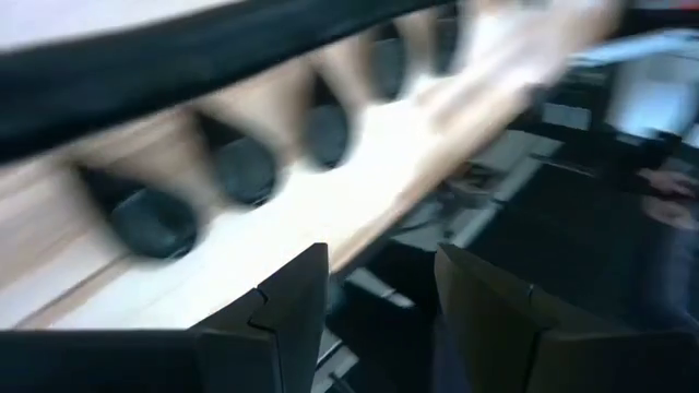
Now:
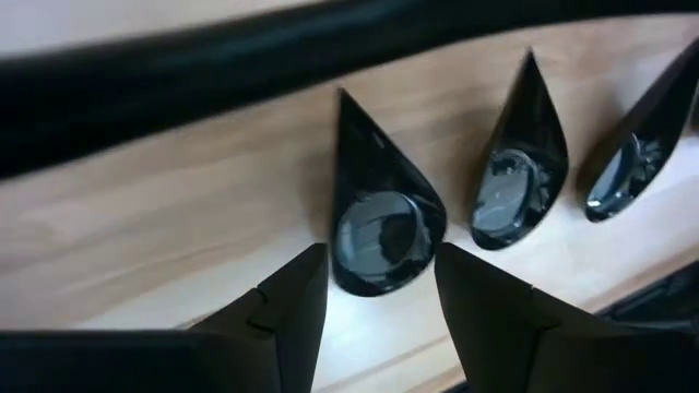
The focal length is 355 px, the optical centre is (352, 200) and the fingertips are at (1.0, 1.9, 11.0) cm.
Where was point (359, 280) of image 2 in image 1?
[155, 249]
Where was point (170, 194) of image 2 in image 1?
out of view
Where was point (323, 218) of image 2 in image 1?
[102, 220]
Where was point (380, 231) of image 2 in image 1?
[154, 218]
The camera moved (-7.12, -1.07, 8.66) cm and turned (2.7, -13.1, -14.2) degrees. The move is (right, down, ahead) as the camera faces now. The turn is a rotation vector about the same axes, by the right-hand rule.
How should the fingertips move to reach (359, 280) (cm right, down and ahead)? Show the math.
In image 1: (155, 249)
Lens distortion: small
Without the rotation = (155, 249) rotated by (-2.7, 13.1, 14.2) degrees = (242, 225)
Disparity in x = 242 - 359 = -117 px
Pixels from centre = 242 - 352 = -110 px
Depth = (focal length · move right - pixels from centre · move ahead) / disparity = (355 · (-7.12) - (-110) · 8.66) / (-117) = (-2527.6 - (-952.6)) / (-117) = -1575 / (-117) = 13.5 cm
Right of the camera = (x - centre x) · depth / focal length = (359 - 352) · 13.5 / 355 = 0.3 cm
Down from the camera = (y - centre y) · depth / focal length = (280 - 200) · 13.5 / 355 = 3.0 cm
Offset = (right, down, depth) - fingertips = (0.3, 3.0, 13.5) - (1.0, 1.9, 11.0) = (-0.7, 1.1, 2.5) cm
Between the fingers? no
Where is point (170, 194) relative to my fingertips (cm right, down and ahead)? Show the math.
In image 1: out of view, so can't triangulate
Estimated depth ≈ 11.2 cm
Right of the camera = (x - centre x) · depth / focal length = (170 - 352) · 11.2 / 355 = -5.7 cm
Down from the camera = (y - centre y) · depth / focal length = (194 - 200) · 11.2 / 355 = -0.2 cm
Offset = (right, down, depth) - fingertips = (-5.7, -0.2, 11.2) - (1.0, 1.9, 11.0) = (-6.7, -2.1, 0.2) cm
Between the fingers? no
